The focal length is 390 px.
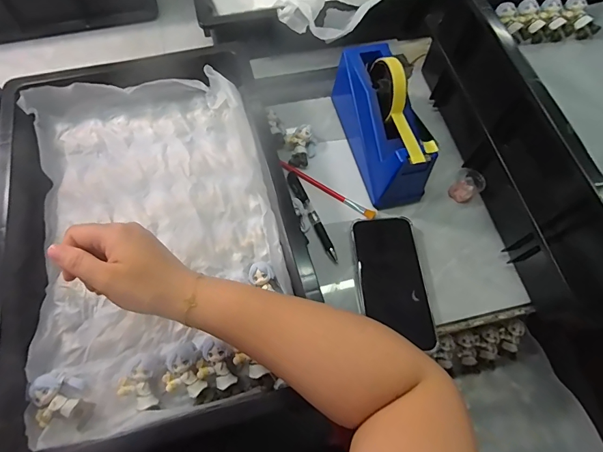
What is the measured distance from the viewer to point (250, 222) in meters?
0.470

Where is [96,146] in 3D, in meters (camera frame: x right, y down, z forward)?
(-0.277, -0.108, 0.500)

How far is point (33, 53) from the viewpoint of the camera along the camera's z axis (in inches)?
23.83

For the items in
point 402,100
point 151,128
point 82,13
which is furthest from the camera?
point 82,13

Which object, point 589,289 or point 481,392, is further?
point 481,392

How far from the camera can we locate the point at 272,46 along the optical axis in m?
0.625

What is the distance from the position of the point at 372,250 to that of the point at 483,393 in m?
0.884

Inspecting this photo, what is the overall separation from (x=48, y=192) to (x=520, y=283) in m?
0.603

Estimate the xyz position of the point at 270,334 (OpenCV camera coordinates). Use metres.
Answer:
(-0.025, 0.083, 0.301)

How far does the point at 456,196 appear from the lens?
20.88 inches

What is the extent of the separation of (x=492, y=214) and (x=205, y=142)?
0.400 m

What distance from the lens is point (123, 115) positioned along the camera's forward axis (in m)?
0.521

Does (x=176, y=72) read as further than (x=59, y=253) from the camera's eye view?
Yes

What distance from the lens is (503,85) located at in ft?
1.446

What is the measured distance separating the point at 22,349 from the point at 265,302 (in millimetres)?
265

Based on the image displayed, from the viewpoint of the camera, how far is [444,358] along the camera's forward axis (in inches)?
24.19

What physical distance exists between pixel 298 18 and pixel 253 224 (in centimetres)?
30.6

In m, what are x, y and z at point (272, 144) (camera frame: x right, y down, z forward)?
(-0.042, -0.116, 0.539)

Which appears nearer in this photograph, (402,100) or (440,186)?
(402,100)

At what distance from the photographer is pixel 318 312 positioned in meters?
0.311

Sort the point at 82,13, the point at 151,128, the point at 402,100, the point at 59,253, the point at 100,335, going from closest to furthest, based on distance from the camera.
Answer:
the point at 59,253 → the point at 100,335 → the point at 402,100 → the point at 151,128 → the point at 82,13

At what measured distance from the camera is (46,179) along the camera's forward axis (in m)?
0.478

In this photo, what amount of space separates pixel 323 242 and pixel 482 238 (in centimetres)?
21.1
